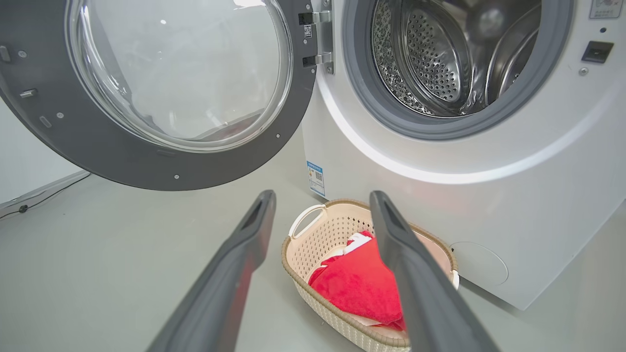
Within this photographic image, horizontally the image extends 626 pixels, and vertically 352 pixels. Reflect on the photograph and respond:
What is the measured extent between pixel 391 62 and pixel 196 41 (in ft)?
1.84

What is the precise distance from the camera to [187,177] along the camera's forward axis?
0.40m

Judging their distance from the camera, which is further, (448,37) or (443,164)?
(448,37)

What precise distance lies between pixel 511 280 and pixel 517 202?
166 mm

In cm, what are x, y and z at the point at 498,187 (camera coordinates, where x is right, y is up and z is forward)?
(27.5, -1.9, 35.2)

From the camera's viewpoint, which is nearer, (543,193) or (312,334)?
(543,193)

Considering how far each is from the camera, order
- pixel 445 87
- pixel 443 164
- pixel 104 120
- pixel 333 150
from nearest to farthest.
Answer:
pixel 104 120, pixel 443 164, pixel 333 150, pixel 445 87

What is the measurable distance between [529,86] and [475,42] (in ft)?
1.31

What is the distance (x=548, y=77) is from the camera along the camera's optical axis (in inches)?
10.66

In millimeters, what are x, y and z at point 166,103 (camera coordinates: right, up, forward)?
(-198, 96, 326)

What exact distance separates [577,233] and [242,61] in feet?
1.72

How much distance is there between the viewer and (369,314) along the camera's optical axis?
40.1cm

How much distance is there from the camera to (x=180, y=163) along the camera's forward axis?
0.39 metres

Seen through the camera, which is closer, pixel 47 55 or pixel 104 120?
pixel 47 55

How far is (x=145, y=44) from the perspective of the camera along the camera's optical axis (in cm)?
28.5

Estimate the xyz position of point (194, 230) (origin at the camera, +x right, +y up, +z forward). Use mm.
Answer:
(-329, -157, 676)

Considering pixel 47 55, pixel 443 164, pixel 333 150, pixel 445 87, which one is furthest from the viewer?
pixel 445 87

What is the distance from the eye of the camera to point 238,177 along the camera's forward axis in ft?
1.50

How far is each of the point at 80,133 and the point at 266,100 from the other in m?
0.26

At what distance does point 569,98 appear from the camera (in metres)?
0.26

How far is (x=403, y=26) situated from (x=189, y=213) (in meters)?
0.83

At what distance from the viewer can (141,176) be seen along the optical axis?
0.36 meters

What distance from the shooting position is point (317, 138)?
0.60m
